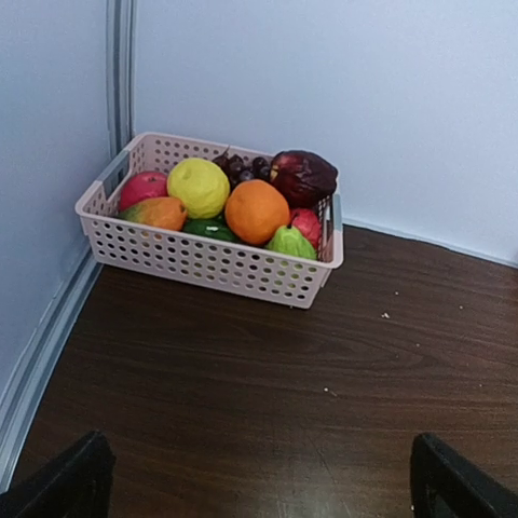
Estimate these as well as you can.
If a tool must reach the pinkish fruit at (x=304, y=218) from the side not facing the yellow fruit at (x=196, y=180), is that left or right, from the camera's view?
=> right
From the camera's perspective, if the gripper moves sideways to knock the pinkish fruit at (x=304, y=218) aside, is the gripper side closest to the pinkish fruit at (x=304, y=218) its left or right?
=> right
